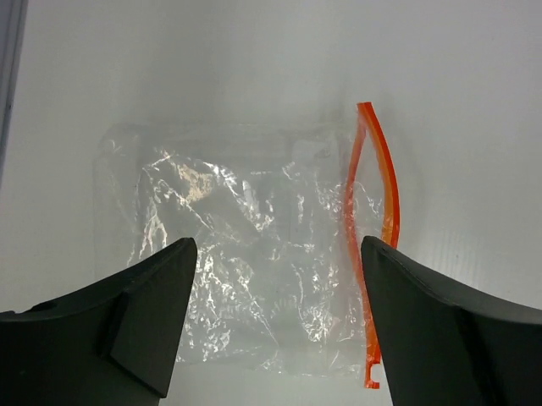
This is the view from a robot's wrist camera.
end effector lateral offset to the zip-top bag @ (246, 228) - 3 cm left
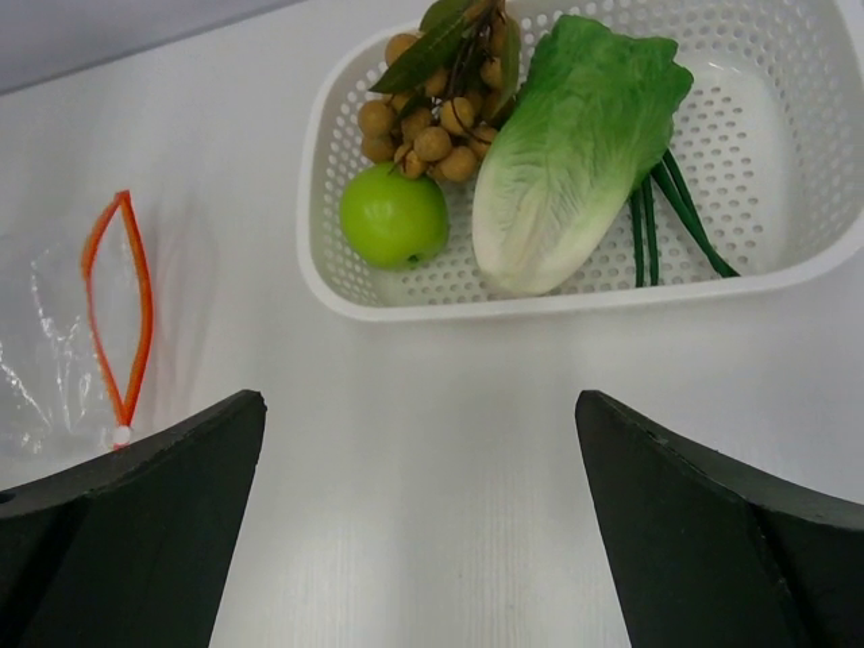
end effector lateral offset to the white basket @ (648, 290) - 12 cm right
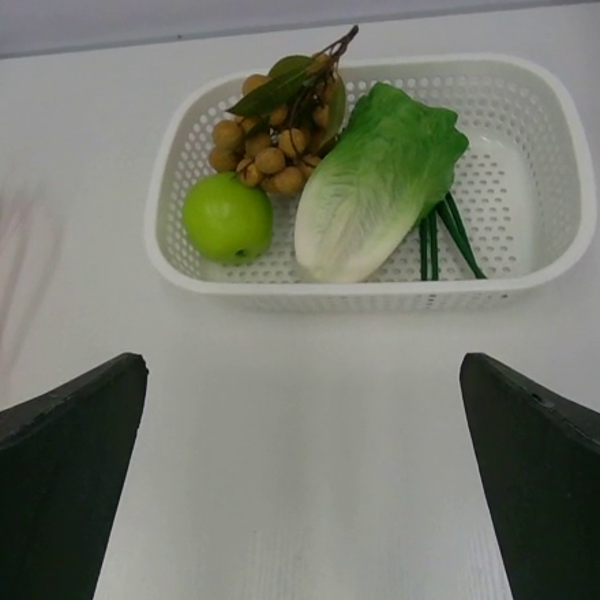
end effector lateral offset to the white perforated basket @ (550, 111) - 21 cm right
